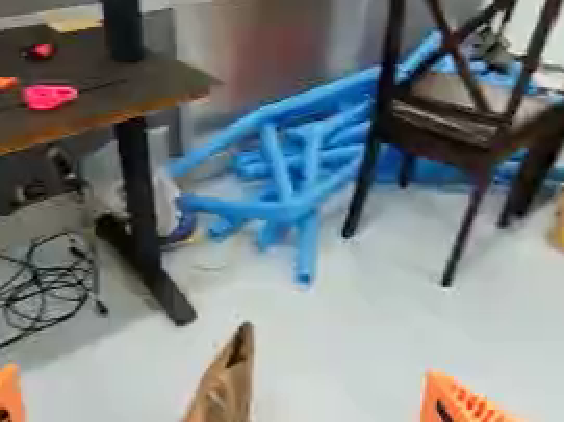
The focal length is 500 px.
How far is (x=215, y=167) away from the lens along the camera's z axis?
1922 millimetres

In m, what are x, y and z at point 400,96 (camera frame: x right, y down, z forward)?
(0.314, -0.300, 1.453)

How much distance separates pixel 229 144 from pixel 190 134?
0.512 ft

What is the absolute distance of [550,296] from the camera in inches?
61.02

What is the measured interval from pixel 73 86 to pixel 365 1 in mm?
1445

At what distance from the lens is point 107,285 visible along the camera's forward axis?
4.624 ft

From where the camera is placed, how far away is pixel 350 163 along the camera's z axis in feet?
6.162

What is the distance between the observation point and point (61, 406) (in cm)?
105.7

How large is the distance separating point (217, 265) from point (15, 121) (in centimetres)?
81.9

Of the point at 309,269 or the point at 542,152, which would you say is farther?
the point at 542,152

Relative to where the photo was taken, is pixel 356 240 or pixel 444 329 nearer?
pixel 444 329

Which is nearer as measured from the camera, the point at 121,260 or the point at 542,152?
the point at 121,260

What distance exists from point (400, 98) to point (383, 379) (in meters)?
0.760

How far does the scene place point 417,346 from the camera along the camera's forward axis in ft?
4.356

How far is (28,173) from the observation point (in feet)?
3.748

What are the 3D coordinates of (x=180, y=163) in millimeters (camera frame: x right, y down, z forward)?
(-366, -162, 1768)

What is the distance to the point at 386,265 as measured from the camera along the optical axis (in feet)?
5.260

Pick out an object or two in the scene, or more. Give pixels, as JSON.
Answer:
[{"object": "dark chair", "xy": [475, 75]}]
